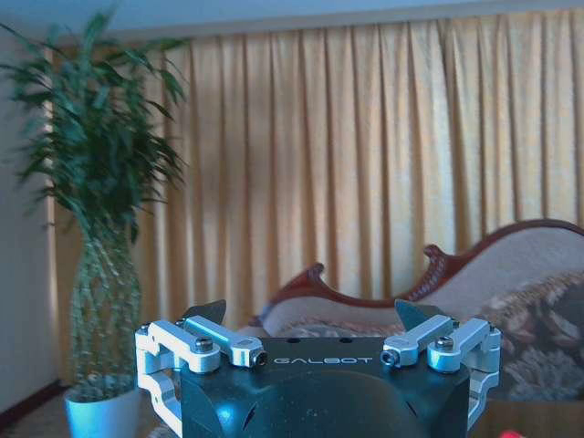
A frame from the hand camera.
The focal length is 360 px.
Depth reading at the surface at <324, 105>? No need to be exact. Tell me briefly.

Approximately 230 cm.

Calculate the distance from the surface at <281, 21> to the surface at <106, 211>. No need to be exact. Tell me briefly.

Around 152 cm, point to point.

Give an estimate of the distance between the surface at <324, 105> and the surface at <460, 113>. No need to be exact. Tell me briefly.

Approximately 85 cm.

The surface at <13, 286> or the surface at <106, 211>: which one is nearer the camera? Answer in a sentence.

The surface at <106, 211> is nearer.

What depth does the camera see the surface at <460, 113> at? No need to be exact. Tell me briefly.

Roughly 224 cm.

Judge whether the surface at <281, 21> lies more than 400 cm away from the camera. Reply YES or NO.

NO

In three-dimensional space, how far apart are the surface at <344, 184> and the surface at <180, 107>? No need to be exact. Answer in a sentence.

It's about 119 cm.

So how far away from us is the surface at <344, 184> in this picture? No need to be exact. Tell me briefly.

229 cm or so.

